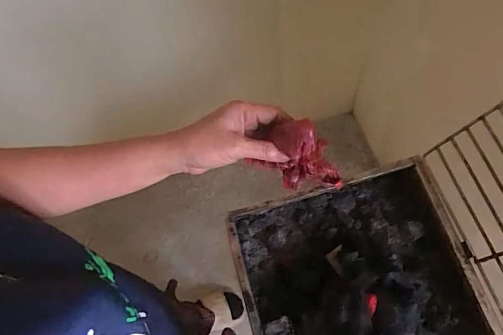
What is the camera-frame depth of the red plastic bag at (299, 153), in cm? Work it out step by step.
Edges: (250, 134), (341, 185)
Actual size parallel to the image plane: about 10.6 cm
Size in pixels = sqrt((341 - 250)^2 + (185 - 134)^2) = 104 px
Focal length: about 390 px
Distance from the camera = focal length * actual size / size in pixels = 390 * 10.6 / 104 = 39.8 cm
